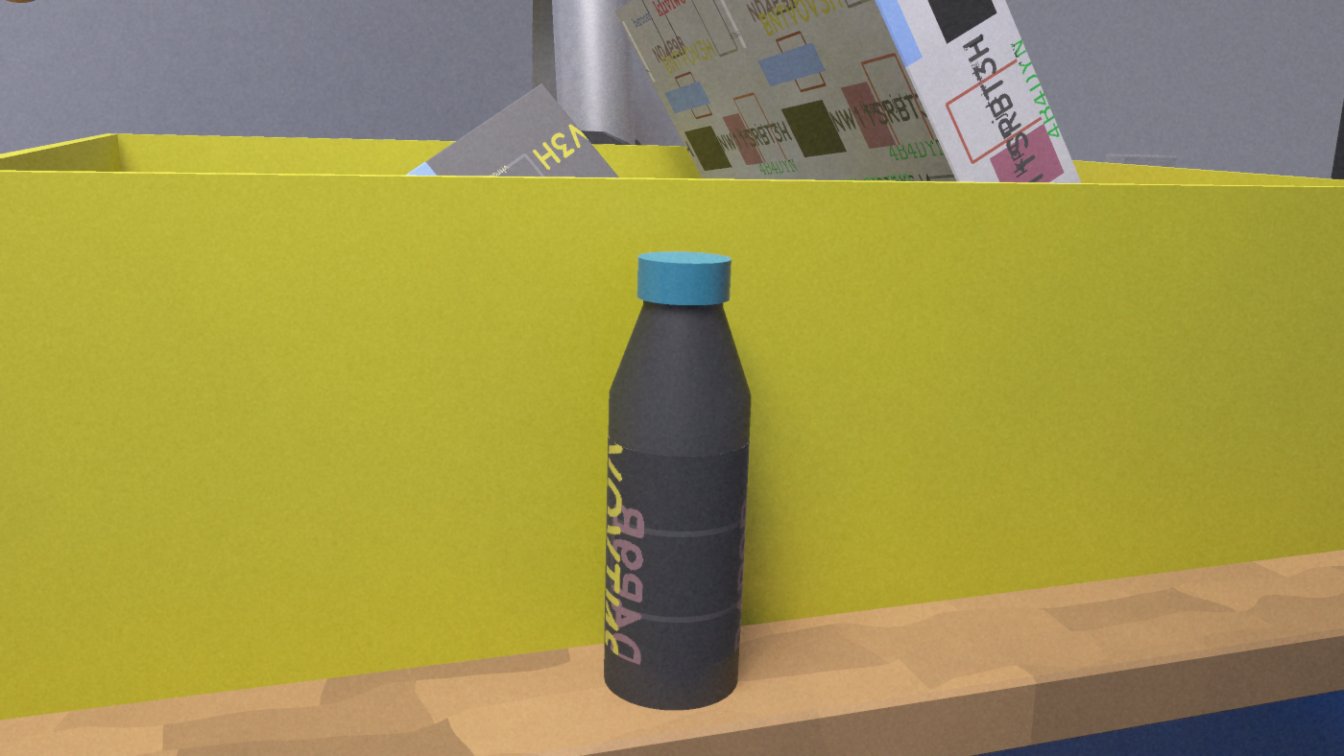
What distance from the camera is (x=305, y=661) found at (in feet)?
1.254

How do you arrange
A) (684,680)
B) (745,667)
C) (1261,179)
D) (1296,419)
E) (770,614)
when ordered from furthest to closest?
(1261,179), (1296,419), (770,614), (745,667), (684,680)

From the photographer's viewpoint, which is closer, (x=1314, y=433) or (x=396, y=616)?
(x=396, y=616)

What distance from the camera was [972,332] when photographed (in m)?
0.440

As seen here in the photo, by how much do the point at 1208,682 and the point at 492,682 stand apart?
26.9 centimetres

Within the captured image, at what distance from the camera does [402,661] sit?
1.292ft

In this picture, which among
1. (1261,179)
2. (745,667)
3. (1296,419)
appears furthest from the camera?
(1261,179)

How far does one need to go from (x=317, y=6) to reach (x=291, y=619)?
425.1cm

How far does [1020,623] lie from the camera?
0.446m

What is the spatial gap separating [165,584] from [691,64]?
1.350 ft

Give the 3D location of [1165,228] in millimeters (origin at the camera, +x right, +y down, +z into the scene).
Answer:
(201, -61, 459)

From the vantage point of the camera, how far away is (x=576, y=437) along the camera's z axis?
39.6cm

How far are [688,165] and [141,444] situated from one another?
0.512m

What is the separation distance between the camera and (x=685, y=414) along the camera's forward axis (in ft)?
1.146

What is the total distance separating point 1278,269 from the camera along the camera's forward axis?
48.3 centimetres

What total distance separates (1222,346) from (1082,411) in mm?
73

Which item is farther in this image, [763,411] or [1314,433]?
[1314,433]

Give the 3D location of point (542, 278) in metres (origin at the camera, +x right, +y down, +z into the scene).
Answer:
(-0.043, -0.033, 0.379)

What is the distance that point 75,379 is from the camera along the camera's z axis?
33.9 cm

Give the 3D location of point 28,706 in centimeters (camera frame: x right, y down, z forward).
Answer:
(-20.3, 10.4, 35.6)

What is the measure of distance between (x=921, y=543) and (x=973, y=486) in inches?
1.24

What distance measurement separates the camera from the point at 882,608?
0.455 metres
